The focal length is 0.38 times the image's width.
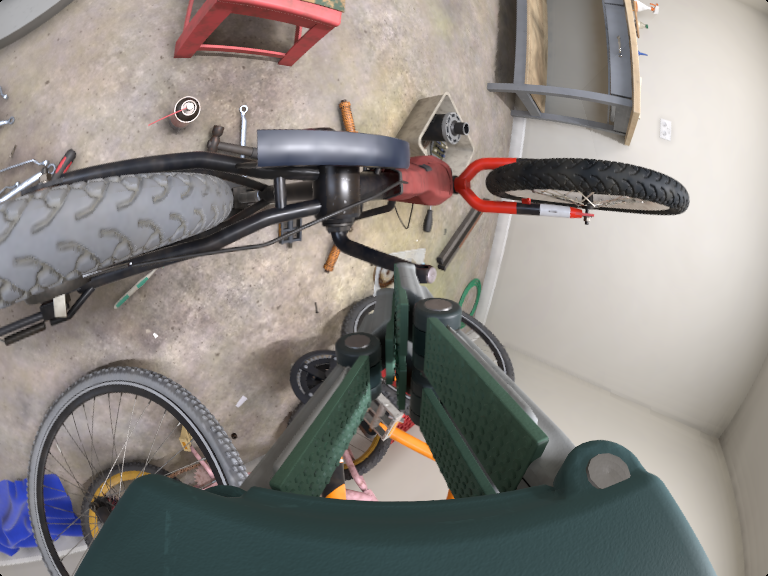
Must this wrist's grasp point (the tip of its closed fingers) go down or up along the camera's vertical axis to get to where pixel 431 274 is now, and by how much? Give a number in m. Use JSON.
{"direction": "up", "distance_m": 0.032}

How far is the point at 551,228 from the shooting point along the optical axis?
5.787 feet

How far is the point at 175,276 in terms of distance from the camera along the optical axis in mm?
566

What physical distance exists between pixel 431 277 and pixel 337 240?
12.8cm

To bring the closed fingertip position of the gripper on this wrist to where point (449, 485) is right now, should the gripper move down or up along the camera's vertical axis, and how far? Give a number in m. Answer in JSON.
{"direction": "down", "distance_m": 0.057}

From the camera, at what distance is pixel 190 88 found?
0.428 m

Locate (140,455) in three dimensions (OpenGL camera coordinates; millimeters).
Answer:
(-746, -513, -551)

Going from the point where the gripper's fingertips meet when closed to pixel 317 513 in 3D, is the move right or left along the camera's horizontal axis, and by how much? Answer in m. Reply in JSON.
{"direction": "left", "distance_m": 0.018}

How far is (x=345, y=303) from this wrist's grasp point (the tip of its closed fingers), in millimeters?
903

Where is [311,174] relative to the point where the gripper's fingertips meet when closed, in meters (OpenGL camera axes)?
(-0.088, 0.146, -0.123)

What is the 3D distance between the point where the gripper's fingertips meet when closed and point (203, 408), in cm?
49.6

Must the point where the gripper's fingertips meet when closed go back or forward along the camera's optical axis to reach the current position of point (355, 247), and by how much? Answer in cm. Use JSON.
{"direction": "forward", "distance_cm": 15.2}

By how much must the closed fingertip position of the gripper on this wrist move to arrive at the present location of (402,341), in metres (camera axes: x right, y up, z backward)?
(0.001, -0.004, 0.049)

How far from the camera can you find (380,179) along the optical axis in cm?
37.9

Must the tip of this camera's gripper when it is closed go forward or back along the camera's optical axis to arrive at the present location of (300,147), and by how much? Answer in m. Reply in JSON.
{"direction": "forward", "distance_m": 0.038}

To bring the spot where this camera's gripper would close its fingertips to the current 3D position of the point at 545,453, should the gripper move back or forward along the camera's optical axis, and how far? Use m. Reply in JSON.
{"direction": "back", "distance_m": 0.124}

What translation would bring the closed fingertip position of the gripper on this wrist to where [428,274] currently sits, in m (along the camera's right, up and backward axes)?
(0.036, 0.032, -0.100)

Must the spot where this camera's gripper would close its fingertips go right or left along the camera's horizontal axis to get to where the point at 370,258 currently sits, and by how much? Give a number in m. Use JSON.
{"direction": "left", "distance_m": 0.022}
